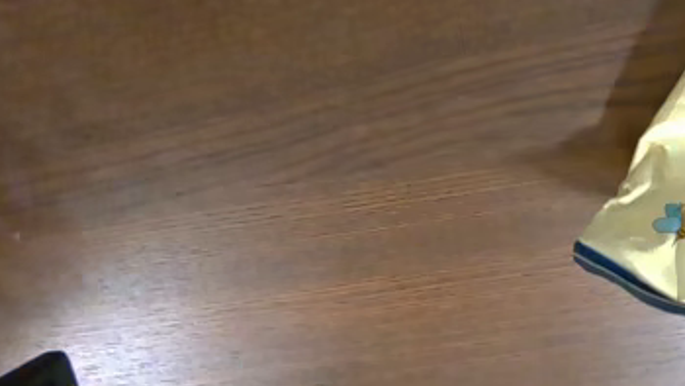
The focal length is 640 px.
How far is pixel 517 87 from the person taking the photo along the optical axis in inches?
9.97

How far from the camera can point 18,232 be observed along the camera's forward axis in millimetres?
309

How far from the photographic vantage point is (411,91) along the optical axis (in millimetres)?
259

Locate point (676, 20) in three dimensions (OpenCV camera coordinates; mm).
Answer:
(131, -67, 235)

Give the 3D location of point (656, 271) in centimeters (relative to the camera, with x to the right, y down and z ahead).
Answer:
(12.0, 3.0, 23.5)

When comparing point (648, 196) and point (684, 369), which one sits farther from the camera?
point (684, 369)

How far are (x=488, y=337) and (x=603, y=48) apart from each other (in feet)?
0.48

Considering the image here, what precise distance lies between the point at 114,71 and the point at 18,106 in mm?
48

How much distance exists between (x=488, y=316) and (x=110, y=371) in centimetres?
19.3

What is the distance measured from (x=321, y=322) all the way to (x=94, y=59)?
15.6 centimetres

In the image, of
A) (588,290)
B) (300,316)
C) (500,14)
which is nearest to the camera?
(500,14)

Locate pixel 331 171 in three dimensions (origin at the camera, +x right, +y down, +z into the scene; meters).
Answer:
(-0.004, -0.010, 0.279)

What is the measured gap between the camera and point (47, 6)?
26.2 centimetres

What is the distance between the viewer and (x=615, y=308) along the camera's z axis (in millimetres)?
292

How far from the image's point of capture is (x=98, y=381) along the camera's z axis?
0.34 m

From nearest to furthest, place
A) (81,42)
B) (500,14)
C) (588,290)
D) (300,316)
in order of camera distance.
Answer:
1. (500,14)
2. (81,42)
3. (588,290)
4. (300,316)

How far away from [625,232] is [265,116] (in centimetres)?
15.3

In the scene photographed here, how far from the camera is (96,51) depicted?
0.27 metres

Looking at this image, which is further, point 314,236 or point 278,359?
point 278,359

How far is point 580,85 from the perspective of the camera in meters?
0.25

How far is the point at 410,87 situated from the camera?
0.849 ft

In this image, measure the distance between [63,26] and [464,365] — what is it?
237 millimetres

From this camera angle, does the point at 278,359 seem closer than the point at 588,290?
No
